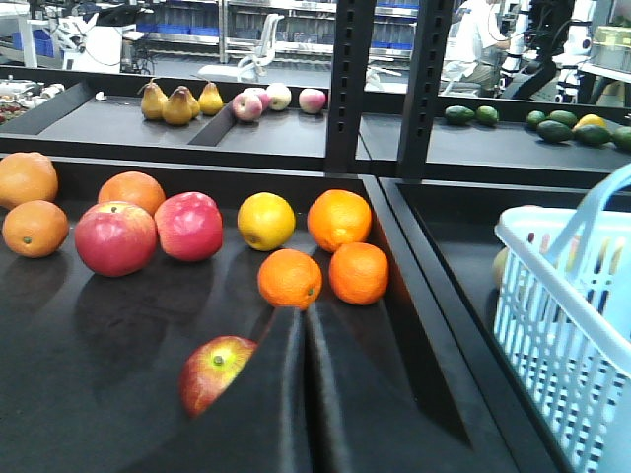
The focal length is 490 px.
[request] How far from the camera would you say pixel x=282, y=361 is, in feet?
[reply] That's 0.3 ft.
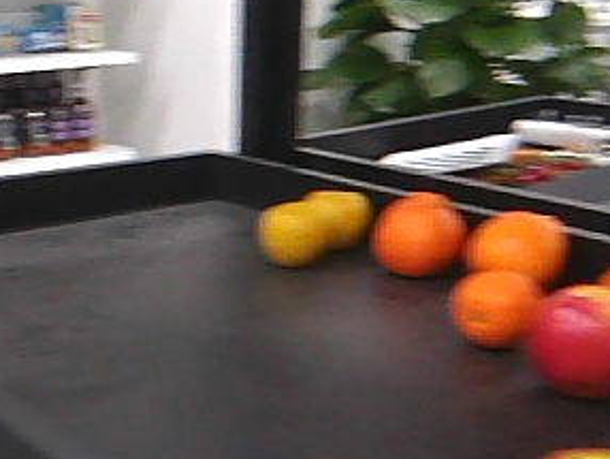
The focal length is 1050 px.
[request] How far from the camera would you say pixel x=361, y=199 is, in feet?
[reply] That's 4.4 ft.
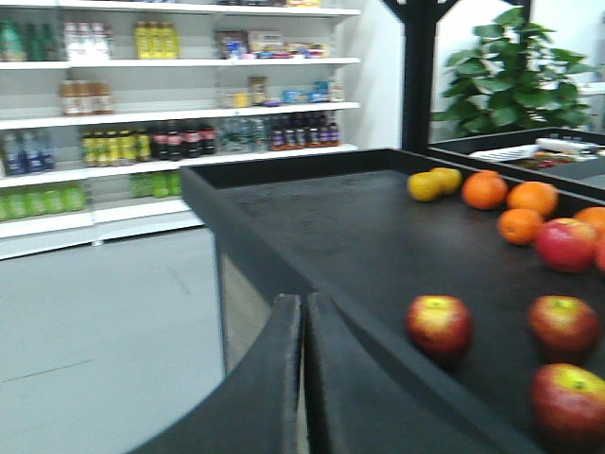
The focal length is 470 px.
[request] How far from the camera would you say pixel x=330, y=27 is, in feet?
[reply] That's 11.2 ft.
